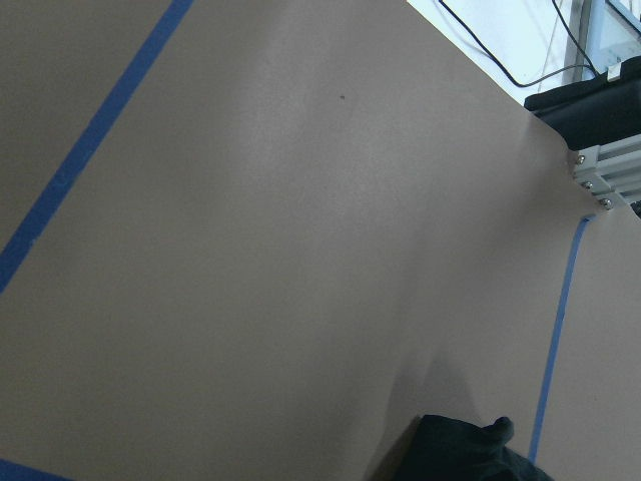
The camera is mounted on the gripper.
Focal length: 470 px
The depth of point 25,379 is 22.4 cm.
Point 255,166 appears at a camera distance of 29.8 cm.
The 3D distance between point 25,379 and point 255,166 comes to 17.0 cm.
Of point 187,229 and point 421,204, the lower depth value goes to point 187,229.
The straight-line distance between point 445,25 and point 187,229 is 44.7 cm.
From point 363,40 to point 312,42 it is 4.6 cm.
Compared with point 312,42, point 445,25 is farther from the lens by 22.8 cm.
